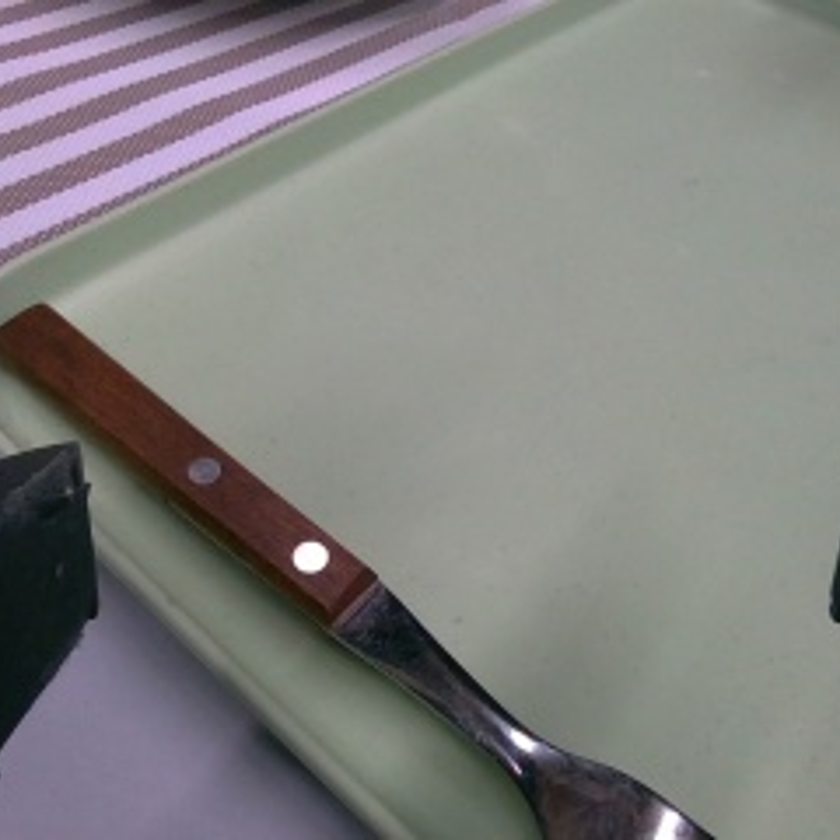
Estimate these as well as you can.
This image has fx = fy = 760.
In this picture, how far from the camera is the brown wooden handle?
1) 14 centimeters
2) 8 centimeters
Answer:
1
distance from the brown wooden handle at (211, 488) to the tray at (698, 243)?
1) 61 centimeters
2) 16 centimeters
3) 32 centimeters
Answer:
2
